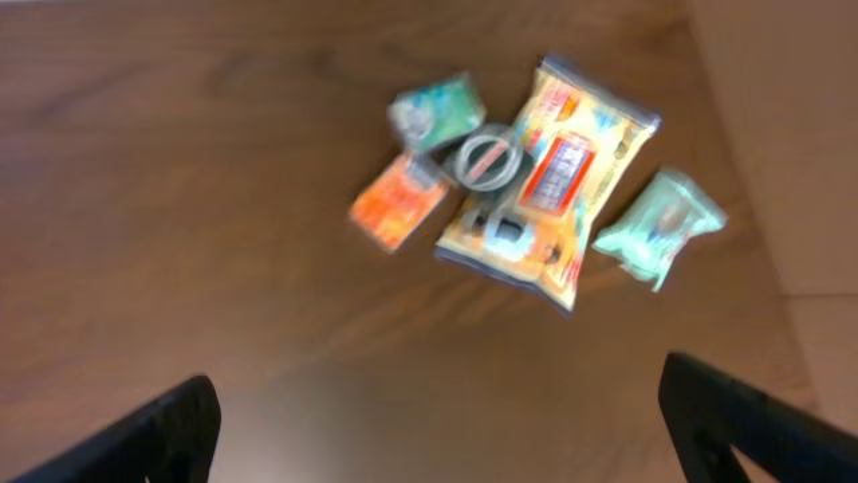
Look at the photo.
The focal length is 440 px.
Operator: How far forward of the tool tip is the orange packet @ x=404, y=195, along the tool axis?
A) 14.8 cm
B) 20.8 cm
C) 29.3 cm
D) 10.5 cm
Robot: C) 29.3 cm
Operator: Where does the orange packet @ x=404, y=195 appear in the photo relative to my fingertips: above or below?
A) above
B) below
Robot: A) above
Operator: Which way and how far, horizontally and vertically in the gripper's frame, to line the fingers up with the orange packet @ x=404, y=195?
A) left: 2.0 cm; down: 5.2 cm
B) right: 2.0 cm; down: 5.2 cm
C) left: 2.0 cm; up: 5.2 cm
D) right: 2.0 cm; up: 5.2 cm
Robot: A) left: 2.0 cm; down: 5.2 cm
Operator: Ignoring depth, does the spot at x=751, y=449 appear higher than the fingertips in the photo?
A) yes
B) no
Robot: B) no
